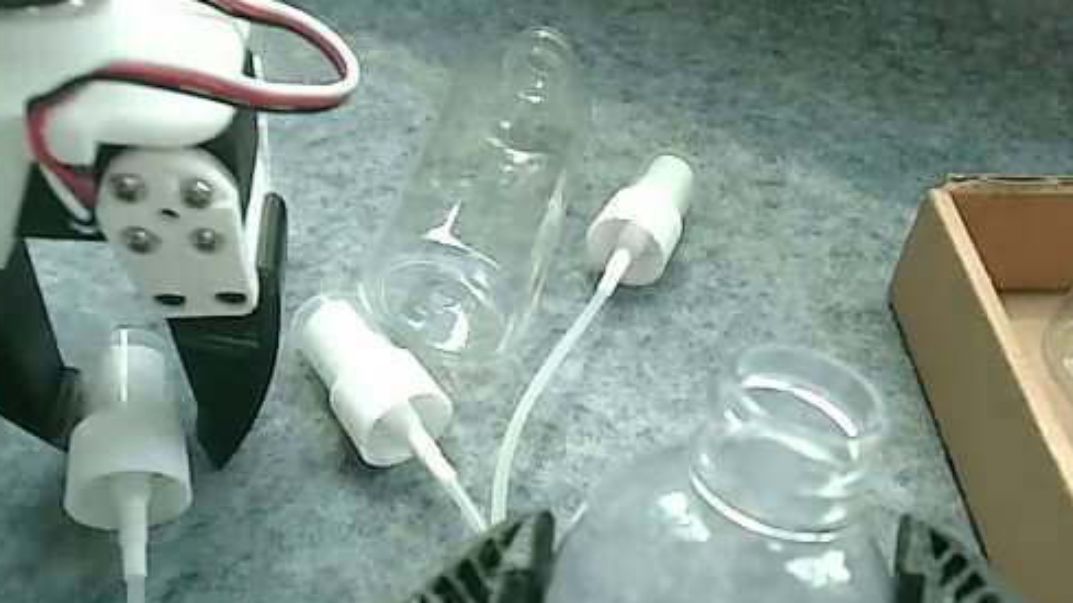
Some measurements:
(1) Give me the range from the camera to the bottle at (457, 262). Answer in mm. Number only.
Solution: 273
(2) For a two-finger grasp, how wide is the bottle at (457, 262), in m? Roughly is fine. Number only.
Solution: 0.05
